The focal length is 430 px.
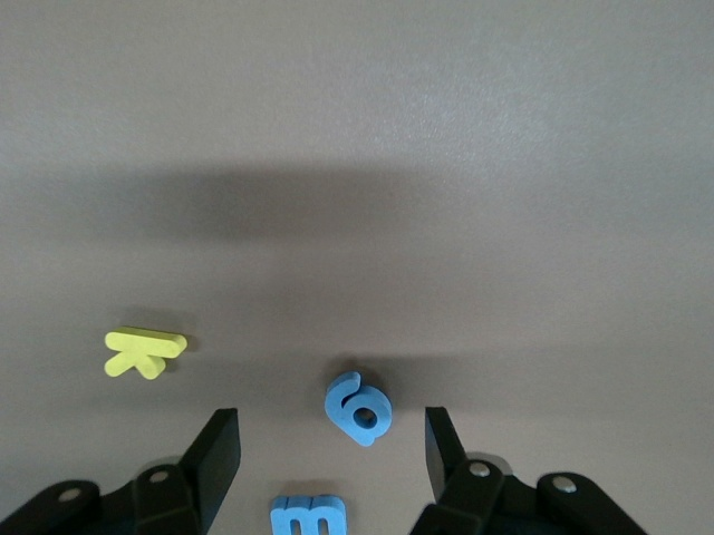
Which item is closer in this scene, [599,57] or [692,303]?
[599,57]

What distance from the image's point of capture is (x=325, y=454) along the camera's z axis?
0.209 m

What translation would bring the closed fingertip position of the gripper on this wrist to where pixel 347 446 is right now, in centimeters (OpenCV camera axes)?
(0.5, 2.6, 4.4)

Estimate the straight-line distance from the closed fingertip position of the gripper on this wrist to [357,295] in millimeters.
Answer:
55

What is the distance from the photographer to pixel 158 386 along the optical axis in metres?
0.202

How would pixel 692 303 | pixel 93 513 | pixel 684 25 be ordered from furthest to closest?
pixel 692 303, pixel 684 25, pixel 93 513

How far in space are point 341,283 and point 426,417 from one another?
0.069 metres

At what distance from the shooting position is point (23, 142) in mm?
176

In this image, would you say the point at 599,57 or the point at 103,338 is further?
the point at 103,338

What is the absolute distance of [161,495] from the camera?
0.102m

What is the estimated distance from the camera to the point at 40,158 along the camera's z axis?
0.178 meters

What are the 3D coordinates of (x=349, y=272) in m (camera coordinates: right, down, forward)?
(-0.004, 0.001, 0.186)

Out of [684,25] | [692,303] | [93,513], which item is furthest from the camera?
[692,303]

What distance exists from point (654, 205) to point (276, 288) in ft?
0.531

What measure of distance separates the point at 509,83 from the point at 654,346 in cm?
13.2

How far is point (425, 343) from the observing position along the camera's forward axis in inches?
7.61

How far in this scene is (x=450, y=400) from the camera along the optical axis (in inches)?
7.87

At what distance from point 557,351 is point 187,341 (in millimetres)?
167

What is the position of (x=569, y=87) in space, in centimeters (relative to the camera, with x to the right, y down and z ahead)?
(8.1, -7.1, 16.6)

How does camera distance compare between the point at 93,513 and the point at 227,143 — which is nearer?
the point at 93,513

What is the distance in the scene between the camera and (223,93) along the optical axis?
170 millimetres

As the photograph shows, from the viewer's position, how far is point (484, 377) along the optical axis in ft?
0.644

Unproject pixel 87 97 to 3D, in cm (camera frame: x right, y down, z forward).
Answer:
(-10.9, -6.9, 17.1)

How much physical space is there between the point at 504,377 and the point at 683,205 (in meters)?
0.103

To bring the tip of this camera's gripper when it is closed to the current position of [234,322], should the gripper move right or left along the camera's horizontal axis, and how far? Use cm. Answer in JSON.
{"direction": "left", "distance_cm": 4.5}

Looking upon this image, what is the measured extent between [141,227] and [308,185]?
7.5 cm

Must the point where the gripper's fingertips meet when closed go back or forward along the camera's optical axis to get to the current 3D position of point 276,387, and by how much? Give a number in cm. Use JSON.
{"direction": "forward", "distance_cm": 3.7}
